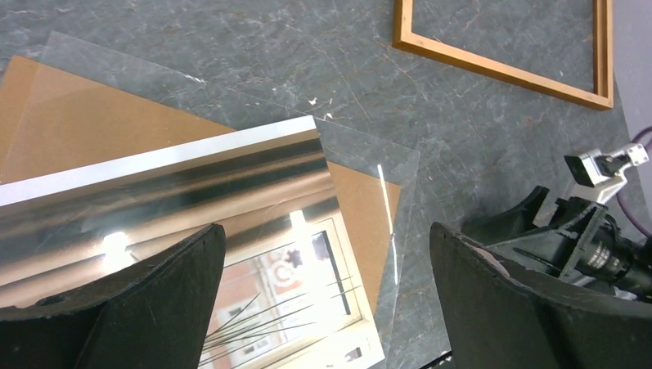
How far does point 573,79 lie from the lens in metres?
0.60

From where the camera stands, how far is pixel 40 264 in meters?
0.30

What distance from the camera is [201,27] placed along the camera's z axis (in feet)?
1.22

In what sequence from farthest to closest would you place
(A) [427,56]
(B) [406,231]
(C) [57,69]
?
(A) [427,56]
(B) [406,231]
(C) [57,69]

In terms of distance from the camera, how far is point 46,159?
12.19 inches

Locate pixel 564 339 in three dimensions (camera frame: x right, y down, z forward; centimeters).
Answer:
(4.3, 2.8, 6.2)

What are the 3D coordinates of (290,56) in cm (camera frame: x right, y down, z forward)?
(-4.0, -14.7, 40.6)

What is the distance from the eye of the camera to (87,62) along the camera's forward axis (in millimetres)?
330

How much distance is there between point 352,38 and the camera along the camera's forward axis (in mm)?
438

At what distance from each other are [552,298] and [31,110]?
395 millimetres

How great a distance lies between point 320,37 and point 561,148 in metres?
0.43

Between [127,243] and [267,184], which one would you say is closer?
[127,243]

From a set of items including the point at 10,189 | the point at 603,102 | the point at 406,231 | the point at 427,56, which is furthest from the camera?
the point at 603,102

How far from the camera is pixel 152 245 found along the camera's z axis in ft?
1.10

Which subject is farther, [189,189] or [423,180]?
[423,180]

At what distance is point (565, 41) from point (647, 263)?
40.8cm

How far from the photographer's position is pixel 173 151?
0.35m

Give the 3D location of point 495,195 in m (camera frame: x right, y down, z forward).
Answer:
(0.245, 0.017, 0.506)

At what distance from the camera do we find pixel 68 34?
1.071ft

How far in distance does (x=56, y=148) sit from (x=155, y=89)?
101mm

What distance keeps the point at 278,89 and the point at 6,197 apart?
265 millimetres

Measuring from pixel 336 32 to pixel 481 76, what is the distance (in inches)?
9.16

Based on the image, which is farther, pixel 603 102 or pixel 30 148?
pixel 603 102
